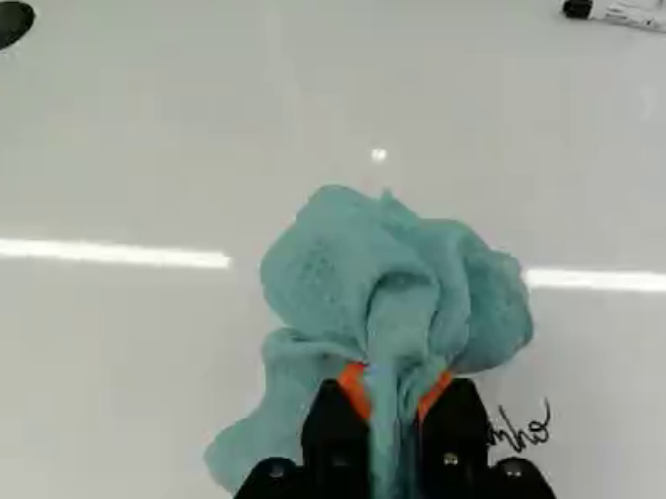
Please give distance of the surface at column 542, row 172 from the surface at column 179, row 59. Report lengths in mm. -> Approx. 391 millimeters.
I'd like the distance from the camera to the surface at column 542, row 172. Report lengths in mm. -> Approx. 355 millimeters.
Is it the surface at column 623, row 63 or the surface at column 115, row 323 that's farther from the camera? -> The surface at column 623, row 63.
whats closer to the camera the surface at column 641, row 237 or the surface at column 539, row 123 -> The surface at column 641, row 237.
